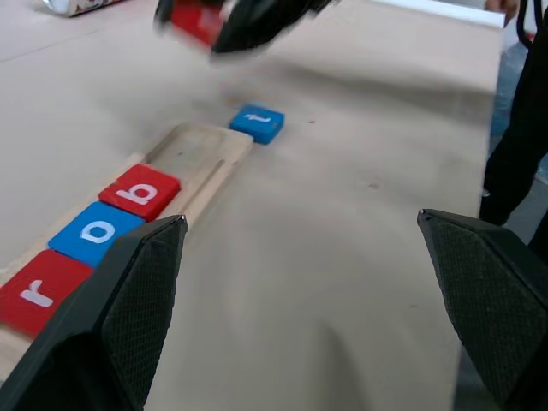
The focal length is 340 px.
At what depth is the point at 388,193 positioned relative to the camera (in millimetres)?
212

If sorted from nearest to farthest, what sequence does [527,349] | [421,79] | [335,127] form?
[527,349] < [335,127] < [421,79]

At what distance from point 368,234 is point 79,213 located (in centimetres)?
15.1

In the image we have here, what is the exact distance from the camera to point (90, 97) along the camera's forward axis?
262 millimetres

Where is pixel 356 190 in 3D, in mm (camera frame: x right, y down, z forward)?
(50, -10, 211)

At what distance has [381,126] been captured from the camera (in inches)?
10.51

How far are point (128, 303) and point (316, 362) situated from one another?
0.093 metres

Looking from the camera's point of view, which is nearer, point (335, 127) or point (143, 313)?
point (143, 313)

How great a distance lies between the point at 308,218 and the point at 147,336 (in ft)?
0.424

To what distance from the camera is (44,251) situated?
6.02 inches

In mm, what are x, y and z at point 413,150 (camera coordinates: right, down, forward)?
(101, -41, 248)

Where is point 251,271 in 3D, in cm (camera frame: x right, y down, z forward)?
(-1.2, 3.1, 16.3)

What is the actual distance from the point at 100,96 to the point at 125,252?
238mm

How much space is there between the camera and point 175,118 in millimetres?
250

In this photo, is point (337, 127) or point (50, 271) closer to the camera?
point (50, 271)

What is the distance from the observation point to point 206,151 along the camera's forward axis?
8.87 inches

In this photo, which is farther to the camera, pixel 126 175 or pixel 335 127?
pixel 335 127

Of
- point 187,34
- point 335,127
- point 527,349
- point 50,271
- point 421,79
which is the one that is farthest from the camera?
point 421,79

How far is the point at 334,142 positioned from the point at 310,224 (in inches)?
3.34

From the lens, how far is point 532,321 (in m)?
0.060

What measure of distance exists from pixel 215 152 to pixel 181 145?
24 mm

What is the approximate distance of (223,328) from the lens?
14.1 centimetres

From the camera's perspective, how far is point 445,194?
0.216 meters
